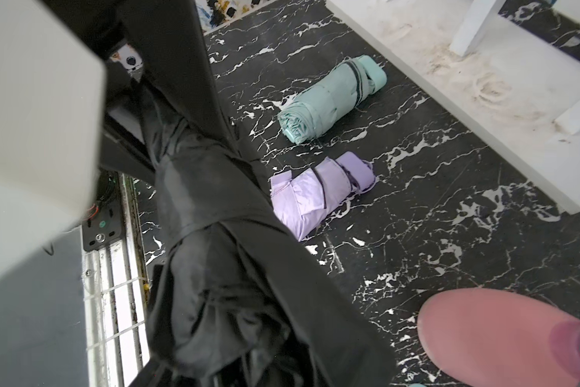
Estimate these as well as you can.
Question: From the camera, how far is the green umbrella? Roughly is fine. Write numbers in words.
Answer: Thirty-four centimetres.

Question: Width of the green umbrella greater than 2.5 centimetres?
Answer: Yes.

Question: Please tell me how long the green umbrella is. Roughly is fine. Write numbers in words.
Answer: Seventeen centimetres.

